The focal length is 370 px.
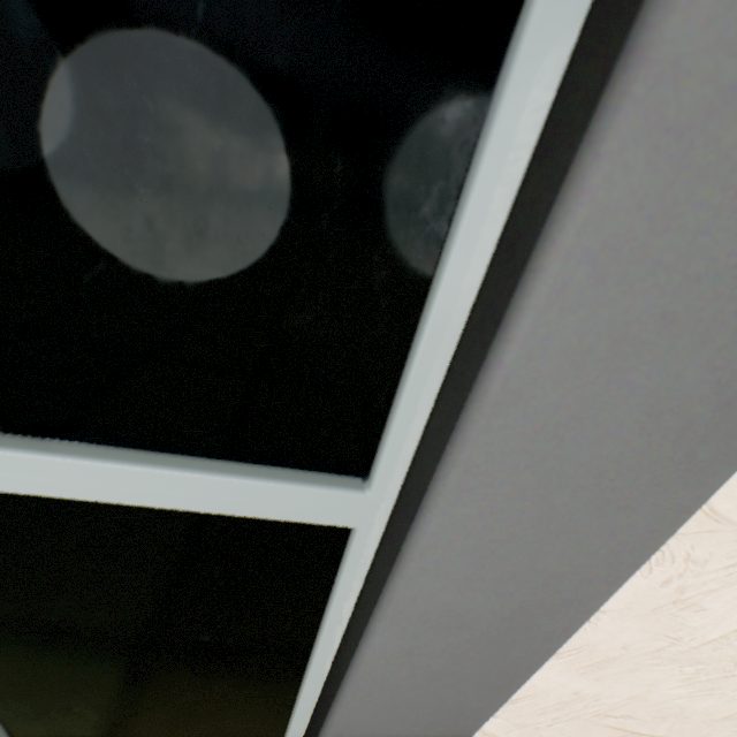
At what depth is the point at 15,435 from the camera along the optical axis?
0.42 meters

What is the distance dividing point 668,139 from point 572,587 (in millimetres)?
486

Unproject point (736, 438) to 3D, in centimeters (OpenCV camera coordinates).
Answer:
(35, 7, 35)

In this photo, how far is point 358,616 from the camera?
562mm

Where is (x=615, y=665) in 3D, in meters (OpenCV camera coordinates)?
(0.44, 0.53, 0.66)

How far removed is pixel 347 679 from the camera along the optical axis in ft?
1.89

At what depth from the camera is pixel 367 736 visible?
0.69 metres

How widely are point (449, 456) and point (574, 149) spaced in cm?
25

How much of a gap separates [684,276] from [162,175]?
41 centimetres

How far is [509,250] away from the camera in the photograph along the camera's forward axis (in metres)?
0.29

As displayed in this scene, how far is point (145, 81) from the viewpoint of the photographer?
0.27 metres

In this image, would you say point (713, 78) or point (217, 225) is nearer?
point (713, 78)

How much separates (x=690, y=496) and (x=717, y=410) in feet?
0.38

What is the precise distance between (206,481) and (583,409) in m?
0.41

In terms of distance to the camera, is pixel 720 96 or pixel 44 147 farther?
pixel 44 147

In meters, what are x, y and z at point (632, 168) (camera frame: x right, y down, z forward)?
(0.16, -0.12, 0.22)

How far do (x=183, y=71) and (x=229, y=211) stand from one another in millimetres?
96

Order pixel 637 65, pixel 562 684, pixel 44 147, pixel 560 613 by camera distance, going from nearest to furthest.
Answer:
1. pixel 637 65
2. pixel 44 147
3. pixel 560 613
4. pixel 562 684

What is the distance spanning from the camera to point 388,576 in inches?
17.9

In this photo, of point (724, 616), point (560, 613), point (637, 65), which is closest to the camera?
point (637, 65)

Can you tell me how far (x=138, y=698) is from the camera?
2.59 ft

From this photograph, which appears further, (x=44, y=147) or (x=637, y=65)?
(x=44, y=147)

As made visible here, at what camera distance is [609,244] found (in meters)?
0.25
